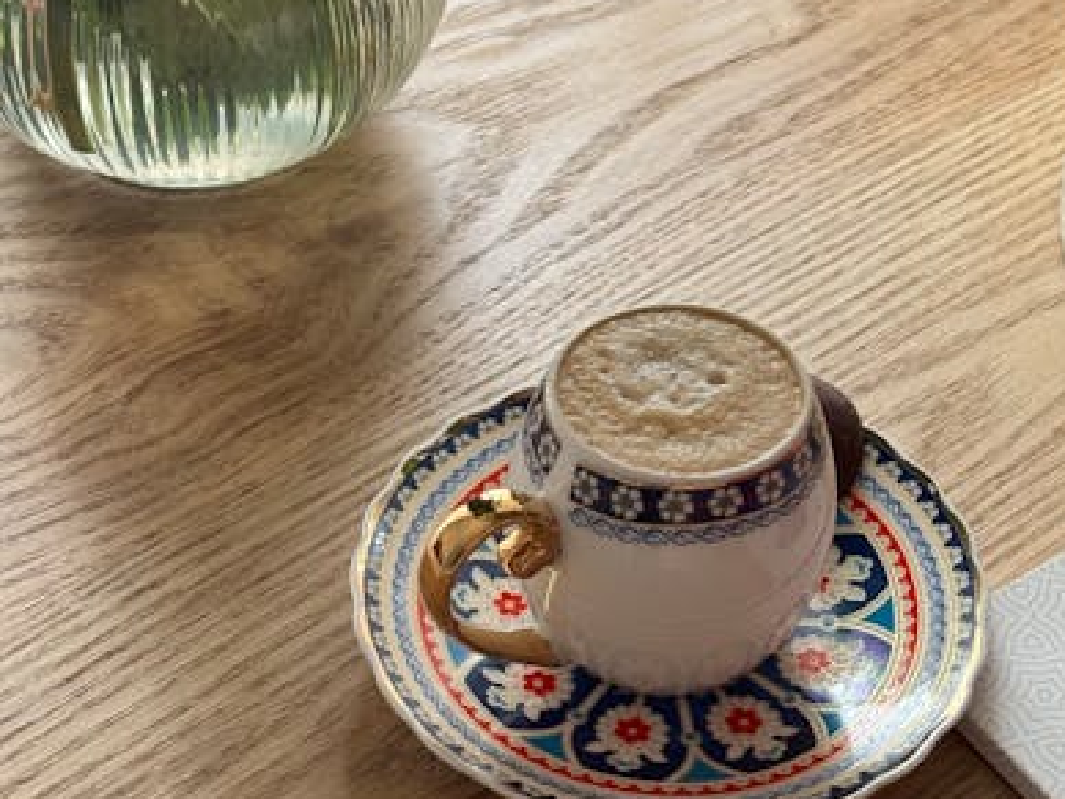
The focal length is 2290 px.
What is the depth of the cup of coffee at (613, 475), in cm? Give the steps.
Edges: (755, 322), (516, 663)
Real span ≈ 10.7 cm
Span in pixels = √((755 - 516)² + (663 - 322)²) = 416 px
Depth = focal length × real span / span in pixels = 2290 × 10.7 / 416 = 58.9 cm
